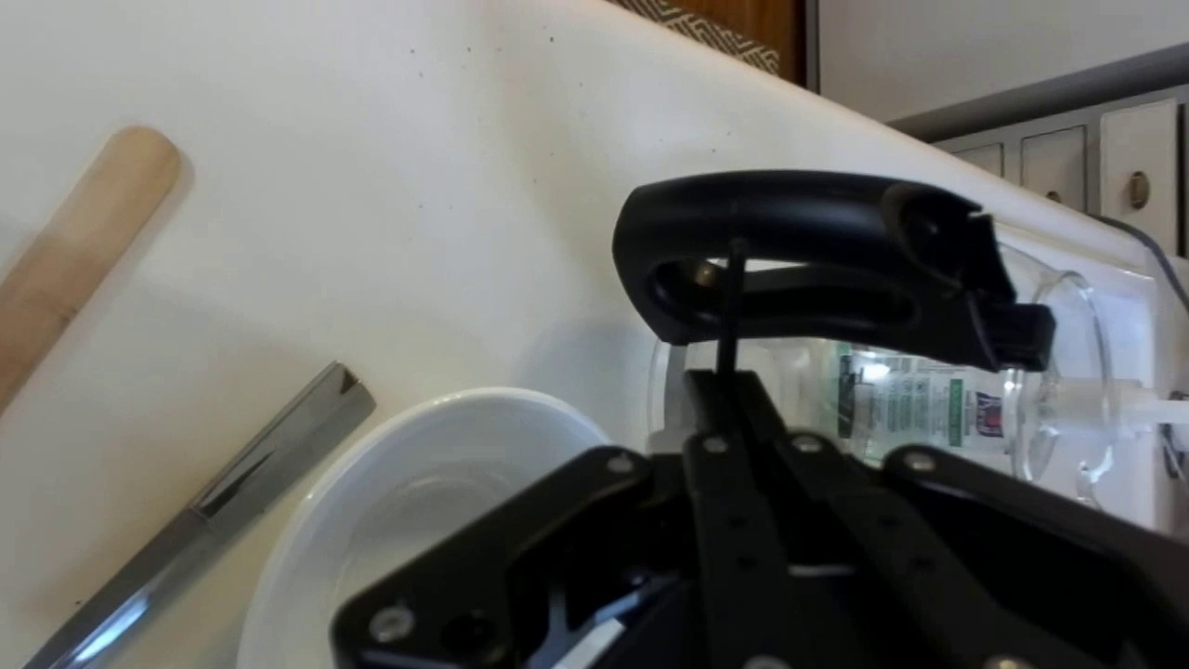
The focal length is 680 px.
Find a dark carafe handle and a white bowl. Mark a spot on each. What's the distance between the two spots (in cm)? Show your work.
Dark carafe handle: pixel (799, 219), depth ≈ 19.4 cm
White bowl: pixel (399, 512), depth ≈ 21.2 cm
Difference in the image plane ≈ 14.8 cm
Depth difference = 21.2 - 19.4 = 1.8 cm
Straight-line distance = √(difference in the image plane² + depth difference²) = √(14.8² + 1.8²) = 14.9 cm
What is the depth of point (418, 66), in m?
0.22
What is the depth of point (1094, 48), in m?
1.43
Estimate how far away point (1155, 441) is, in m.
0.90
